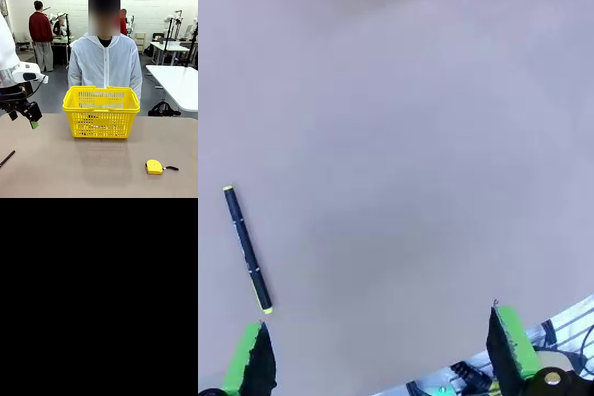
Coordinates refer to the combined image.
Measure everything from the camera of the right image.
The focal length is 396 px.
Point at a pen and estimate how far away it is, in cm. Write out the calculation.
Position in the image: (247, 251)
Opposite edges: (226, 186), (269, 312)
Size in the image = √((269 - 226)² + (312 - 186)²) = 133 px
Actual size ≈ 13.3 cm
Distance from the camera = focal length · actual size / size in the image = 396 · 13.3 / 133 = 39.6 cm
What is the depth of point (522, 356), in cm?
10.1
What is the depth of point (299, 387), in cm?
41.3
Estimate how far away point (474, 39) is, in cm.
32.2
